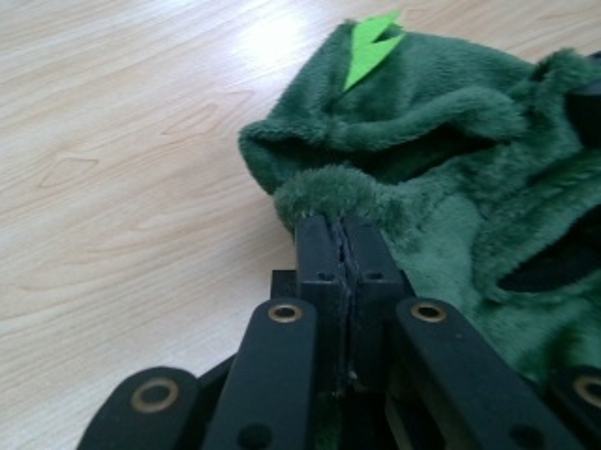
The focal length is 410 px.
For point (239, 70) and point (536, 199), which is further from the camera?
point (239, 70)

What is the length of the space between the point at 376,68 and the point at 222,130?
0.364ft

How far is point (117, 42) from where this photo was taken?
26.4cm

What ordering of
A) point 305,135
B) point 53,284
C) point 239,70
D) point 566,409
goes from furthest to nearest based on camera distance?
point 239,70 > point 53,284 > point 305,135 > point 566,409

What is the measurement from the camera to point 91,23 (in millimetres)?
273

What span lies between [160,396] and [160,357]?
11.8cm

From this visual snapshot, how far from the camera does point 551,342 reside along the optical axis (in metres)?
0.14

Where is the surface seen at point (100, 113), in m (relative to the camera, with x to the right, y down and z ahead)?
(-0.116, -0.065, 0.231)

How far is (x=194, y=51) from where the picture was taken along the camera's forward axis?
0.868ft

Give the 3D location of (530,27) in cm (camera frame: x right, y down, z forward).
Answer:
(16.9, -14.6, 30.1)

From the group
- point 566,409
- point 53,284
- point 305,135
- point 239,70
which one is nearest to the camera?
point 566,409

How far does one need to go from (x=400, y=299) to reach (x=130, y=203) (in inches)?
6.52

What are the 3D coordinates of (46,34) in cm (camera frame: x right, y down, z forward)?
(-17.0, -12.7, 26.4)

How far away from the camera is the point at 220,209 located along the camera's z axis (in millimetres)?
204

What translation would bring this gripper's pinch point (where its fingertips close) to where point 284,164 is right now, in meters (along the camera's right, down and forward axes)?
(-0.013, -0.028, 0.030)

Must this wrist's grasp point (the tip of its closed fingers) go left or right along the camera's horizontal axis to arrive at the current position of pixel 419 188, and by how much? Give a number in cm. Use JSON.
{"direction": "right", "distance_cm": 3.1}

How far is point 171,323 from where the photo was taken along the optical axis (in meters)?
0.17

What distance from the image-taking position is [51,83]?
242 millimetres

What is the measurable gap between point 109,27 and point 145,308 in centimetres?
20.7

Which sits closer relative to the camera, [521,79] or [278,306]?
[278,306]

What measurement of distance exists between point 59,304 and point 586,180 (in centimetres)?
20.8

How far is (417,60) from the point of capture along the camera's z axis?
0.15 metres

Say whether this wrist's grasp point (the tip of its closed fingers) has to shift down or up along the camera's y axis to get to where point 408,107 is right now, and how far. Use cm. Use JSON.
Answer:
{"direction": "up", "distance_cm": 4.7}

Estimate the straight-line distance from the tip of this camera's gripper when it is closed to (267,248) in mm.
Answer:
86

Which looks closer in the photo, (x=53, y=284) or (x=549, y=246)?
(x=549, y=246)

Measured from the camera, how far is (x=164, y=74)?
0.826 feet

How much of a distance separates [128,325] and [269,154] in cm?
9.7
